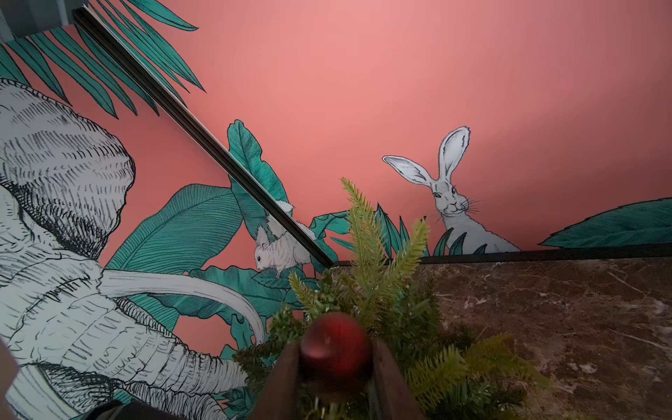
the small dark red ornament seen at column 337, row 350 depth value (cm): 8
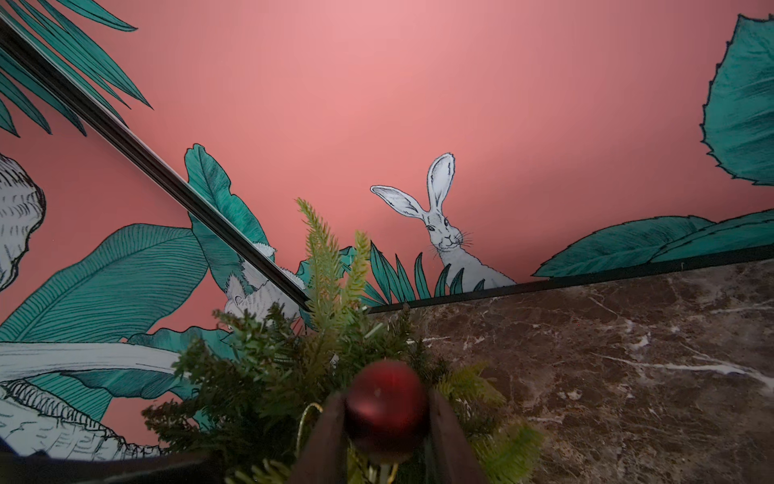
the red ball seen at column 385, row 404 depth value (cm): 8
